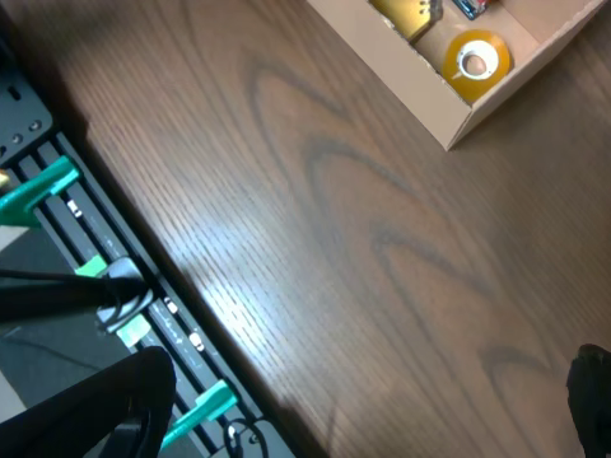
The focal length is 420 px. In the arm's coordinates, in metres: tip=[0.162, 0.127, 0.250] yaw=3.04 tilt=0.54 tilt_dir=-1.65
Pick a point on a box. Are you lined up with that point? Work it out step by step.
Box: pixel (537, 24)
Spot straight below the gripper: (370, 301)
Gap right in the picture ≈ 0.149 m
Gap up in the picture ≈ 0.247 m
Picture right, in the arm's axes = (cos(yaw), sin(yaw)) = (cos(3.04), sin(3.04)) = (-0.995, 0.101)
Picture up, in the arm's axes = (-sin(yaw), cos(yaw)) = (-0.101, -0.995)
Move = gap right · picture right + gap up · picture up = 0.149 · (-0.995, 0.101) + 0.247 · (-0.101, -0.995) = (-0.173, -0.231) m
Target = tip + move = (0.162, 0.127) + (-0.173, -0.231) = (-0.011, -0.104) m
Distance to move = √((-0.173)² + (-0.231)²) = 0.289 m
Lined up (within 0.02 m)? 0.289 ≥ 0.02, so no
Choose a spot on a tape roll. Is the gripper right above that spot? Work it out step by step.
Tape roll: pixel (477, 62)
Spot straight below the gripper: (370, 301)
Gap right in the picture ≈ 0.092 m
Gap up in the picture ≈ 0.207 m
Picture right, in the arm's axes = (cos(yaw), sin(yaw)) = (cos(3.04), sin(3.04)) = (-0.995, 0.101)
Picture up, in the arm's axes = (-sin(yaw), cos(yaw)) = (-0.101, -0.995)
Move = gap right · picture right + gap up · picture up = 0.092 · (-0.995, 0.101) + 0.207 · (-0.101, -0.995) = (-0.112, -0.197) m
Target = tip + move = (0.162, 0.127) + (-0.112, -0.197) = (0.050, -0.070) m
Distance to move = √((-0.112)² + (-0.197)²) = 0.227 m
Lined up (within 0.02 m)? 0.227 ≥ 0.02, so no
